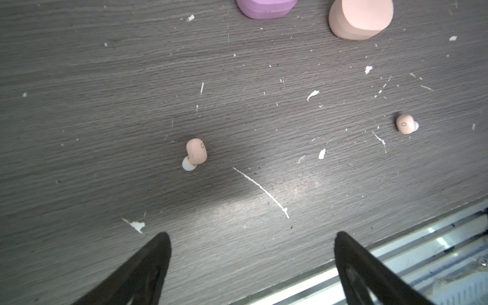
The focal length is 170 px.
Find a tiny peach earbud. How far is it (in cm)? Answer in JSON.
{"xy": [195, 158], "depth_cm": 14.6}
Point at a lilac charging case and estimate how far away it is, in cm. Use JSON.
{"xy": [267, 10], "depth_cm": 14.8}
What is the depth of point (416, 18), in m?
0.206
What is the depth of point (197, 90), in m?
0.157
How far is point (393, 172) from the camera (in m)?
0.209
